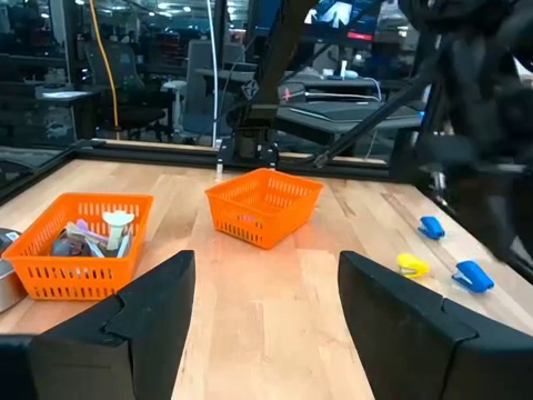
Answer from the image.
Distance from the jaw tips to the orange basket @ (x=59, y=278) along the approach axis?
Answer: about 7.5 inches
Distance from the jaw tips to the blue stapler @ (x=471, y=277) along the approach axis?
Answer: about 10.5 inches
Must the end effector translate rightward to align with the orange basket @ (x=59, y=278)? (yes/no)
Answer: no
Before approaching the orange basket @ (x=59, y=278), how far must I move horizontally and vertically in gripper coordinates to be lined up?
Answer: left: 6.7 inches / down: 4.8 inches
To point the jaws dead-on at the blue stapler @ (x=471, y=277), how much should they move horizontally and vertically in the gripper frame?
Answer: right: 10.6 inches / down: 6.6 inches
